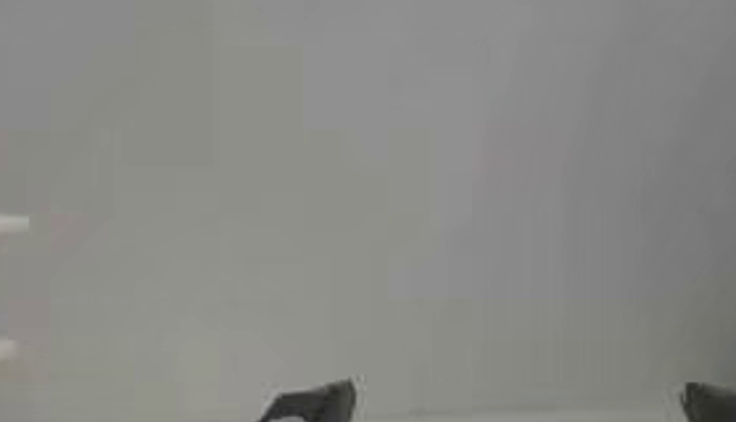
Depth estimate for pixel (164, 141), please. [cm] 73 centimetres.
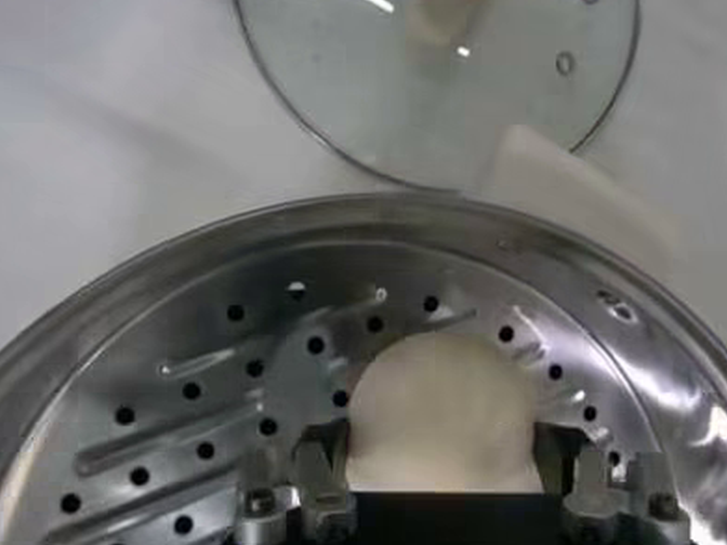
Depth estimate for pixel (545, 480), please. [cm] 21 centimetres.
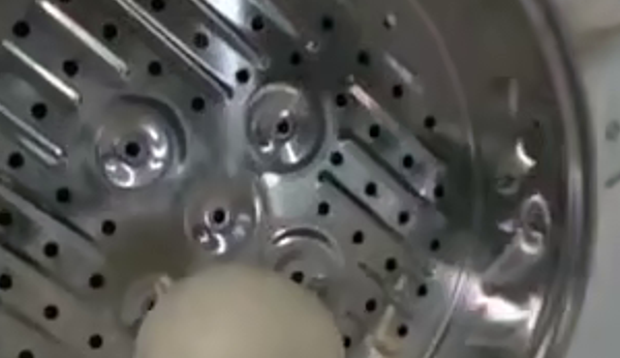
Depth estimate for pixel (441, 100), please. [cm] 36 centimetres.
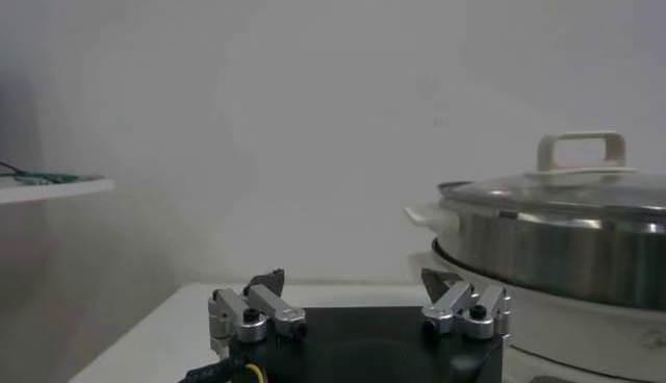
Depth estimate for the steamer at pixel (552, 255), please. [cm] 26 centimetres.
